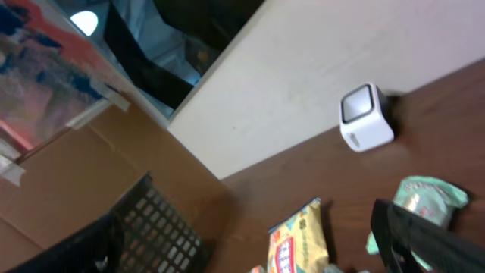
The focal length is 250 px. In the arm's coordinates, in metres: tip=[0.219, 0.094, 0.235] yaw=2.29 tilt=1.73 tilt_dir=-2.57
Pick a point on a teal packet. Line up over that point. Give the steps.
Teal packet: at (428, 196)
Where the gripper would land: below the picture
Error right in the picture ≈ 0.106 m
Error up in the picture ≈ 0.173 m
Picture right, in the arm's axes = (cos(yaw), sin(yaw)) = (cos(2.29), sin(2.29)) = (-0.659, 0.752)
Picture up, in the arm's axes = (-sin(yaw), cos(yaw)) = (-0.752, -0.659)
Move = error right * picture right + error up * picture up = 0.106 * (-0.659, 0.752) + 0.173 * (-0.752, -0.659) = (-0.200, -0.034) m
New position = tip + move = (0.219, 0.094) + (-0.200, -0.034) = (0.019, 0.060) m
Distance to move = sqrt((-0.200)^2 + (-0.034)^2) = 0.203 m
Lined up before the move (within 0.02 m)? 0.203 >= 0.02, so no
